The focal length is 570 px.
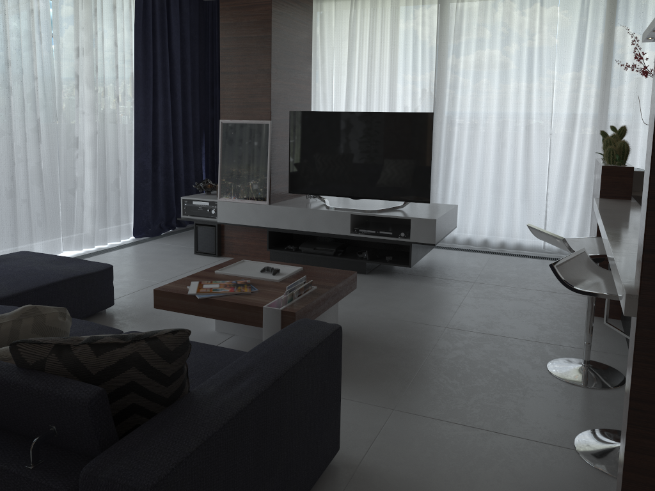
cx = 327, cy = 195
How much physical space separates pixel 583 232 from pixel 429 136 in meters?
1.95

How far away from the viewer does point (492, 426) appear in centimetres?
225

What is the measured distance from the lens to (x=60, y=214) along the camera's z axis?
4846 mm

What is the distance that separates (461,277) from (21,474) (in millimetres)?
3716

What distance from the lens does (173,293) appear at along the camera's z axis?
280 cm

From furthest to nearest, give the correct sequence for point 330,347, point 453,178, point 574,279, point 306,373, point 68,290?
point 453,178 > point 68,290 > point 574,279 > point 330,347 > point 306,373

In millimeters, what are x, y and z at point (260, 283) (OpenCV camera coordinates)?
(-357, 468, 2990)

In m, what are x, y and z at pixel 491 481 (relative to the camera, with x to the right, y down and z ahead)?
(0.55, 0.97, 1.91)

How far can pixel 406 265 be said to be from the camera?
4300 mm

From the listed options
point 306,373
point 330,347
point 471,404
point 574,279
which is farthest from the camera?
point 471,404

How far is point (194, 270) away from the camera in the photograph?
4.52 m

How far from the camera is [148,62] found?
5667 millimetres

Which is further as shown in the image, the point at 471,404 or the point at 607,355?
the point at 607,355

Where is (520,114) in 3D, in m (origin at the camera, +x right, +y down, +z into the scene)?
(1.82, -0.76, 5.33)

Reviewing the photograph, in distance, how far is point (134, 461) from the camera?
1135 millimetres

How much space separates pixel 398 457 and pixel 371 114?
9.62 feet

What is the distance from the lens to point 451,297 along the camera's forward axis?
395 centimetres

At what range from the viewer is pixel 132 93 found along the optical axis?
18.1 feet

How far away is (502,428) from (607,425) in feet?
1.44

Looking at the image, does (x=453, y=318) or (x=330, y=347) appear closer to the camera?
(x=330, y=347)

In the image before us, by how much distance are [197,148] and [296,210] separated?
7.82 ft

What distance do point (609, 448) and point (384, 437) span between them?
82 cm

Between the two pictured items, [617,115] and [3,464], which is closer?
[3,464]
